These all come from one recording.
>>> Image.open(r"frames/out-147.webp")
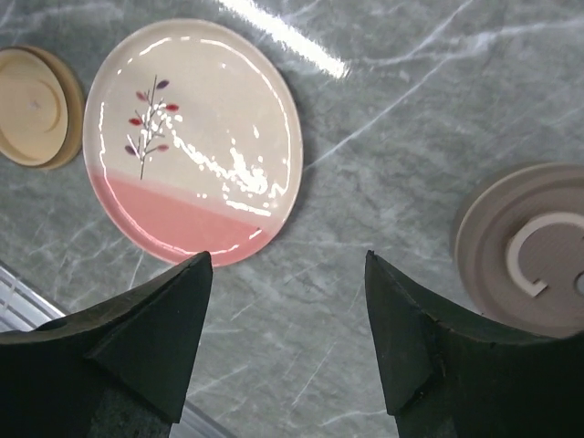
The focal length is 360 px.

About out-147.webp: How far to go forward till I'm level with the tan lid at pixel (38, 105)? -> I'd say 211 mm.
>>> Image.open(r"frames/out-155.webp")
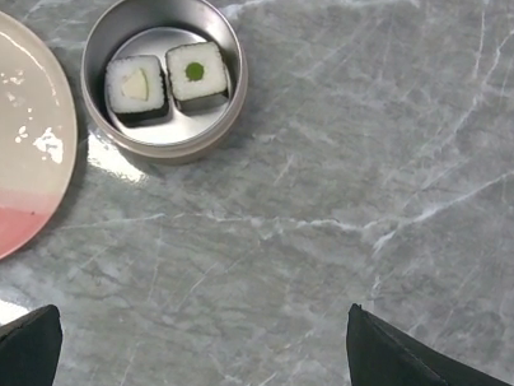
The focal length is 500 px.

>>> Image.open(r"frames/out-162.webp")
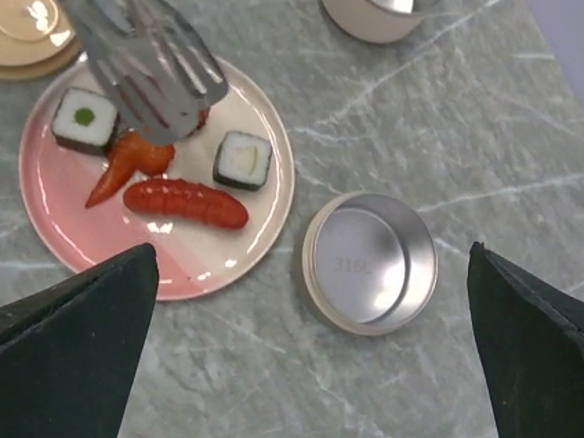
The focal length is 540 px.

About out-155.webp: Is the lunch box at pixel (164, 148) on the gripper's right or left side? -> Confirmed: left.
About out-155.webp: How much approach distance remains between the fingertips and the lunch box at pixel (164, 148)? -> Close to 197 mm.
